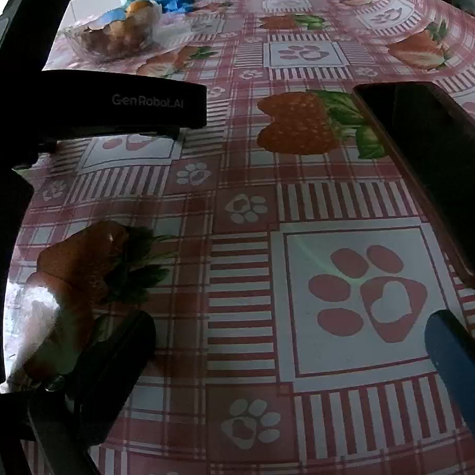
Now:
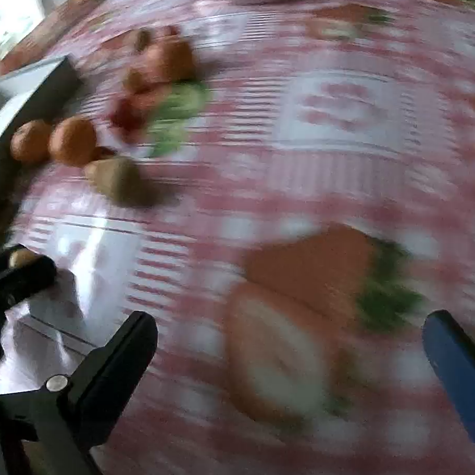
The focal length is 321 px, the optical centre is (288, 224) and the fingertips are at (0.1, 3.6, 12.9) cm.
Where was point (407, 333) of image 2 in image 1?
[146, 301]
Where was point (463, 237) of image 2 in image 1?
[215, 215]
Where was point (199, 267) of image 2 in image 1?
[14, 267]
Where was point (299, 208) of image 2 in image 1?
[81, 214]
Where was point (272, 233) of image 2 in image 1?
[61, 235]
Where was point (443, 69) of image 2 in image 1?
[243, 83]
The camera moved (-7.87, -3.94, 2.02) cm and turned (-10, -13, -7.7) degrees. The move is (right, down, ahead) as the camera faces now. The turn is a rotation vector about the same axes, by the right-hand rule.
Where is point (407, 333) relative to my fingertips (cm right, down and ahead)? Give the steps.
In image 1: (146, 301)
Lens distortion: too large to triangulate
Estimated depth ≈ 11.4 cm
Right of the camera ≈ 4.6 cm
Down from the camera ≈ 4.3 cm
From the fingertips = (right, down, depth) − fingertips = (4.6, 4.3, 11.4) − (0.1, 3.6, 12.9) = (4.5, 0.7, -1.5) cm
Between the fingers? maybe
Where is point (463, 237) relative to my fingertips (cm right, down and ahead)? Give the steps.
In image 1: (215, 215)
Lens distortion: too large to triangulate
Estimated depth ≈ 13.1 cm
Right of the camera ≈ 8.0 cm
Down from the camera ≈ 0.6 cm
From the fingertips = (right, down, depth) − fingertips = (8.0, 0.6, 13.1) − (0.1, 3.6, 12.9) = (7.9, -3.0, 0.2) cm
Between the fingers? no
